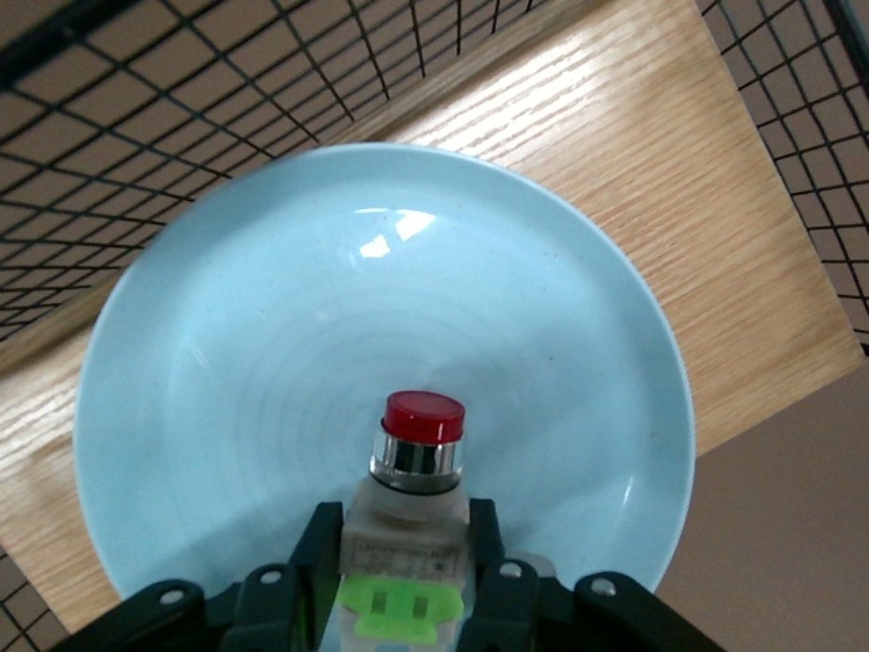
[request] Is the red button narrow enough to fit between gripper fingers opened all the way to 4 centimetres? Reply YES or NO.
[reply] YES
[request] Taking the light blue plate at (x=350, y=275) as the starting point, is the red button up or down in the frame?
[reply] Down
